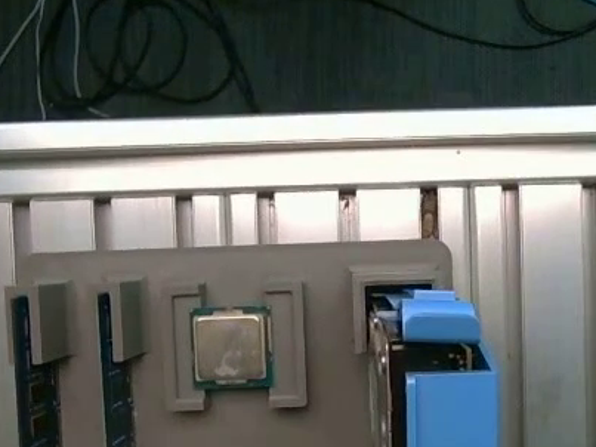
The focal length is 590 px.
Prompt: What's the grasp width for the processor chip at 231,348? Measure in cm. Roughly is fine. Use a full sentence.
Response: The width of the processor chip at 231,348 is 4 centimeters.

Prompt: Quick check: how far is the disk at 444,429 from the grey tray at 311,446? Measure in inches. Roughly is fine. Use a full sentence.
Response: A string stretched from the disk at 444,429 to the grey tray at 311,446 would measure 7 inches.

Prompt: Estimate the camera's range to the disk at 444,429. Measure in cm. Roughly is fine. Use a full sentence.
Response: The disk at 444,429 is at a depth of 13 centimeters.

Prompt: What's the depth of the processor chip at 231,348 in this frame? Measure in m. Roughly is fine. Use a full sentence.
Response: The z-distance from the camera to the processor chip at 231,348 is 0.27 meters.

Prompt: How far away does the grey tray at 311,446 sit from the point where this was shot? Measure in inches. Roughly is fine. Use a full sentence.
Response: Relative to the camera, the grey tray at 311,446 sits at a depth of 11 inches.

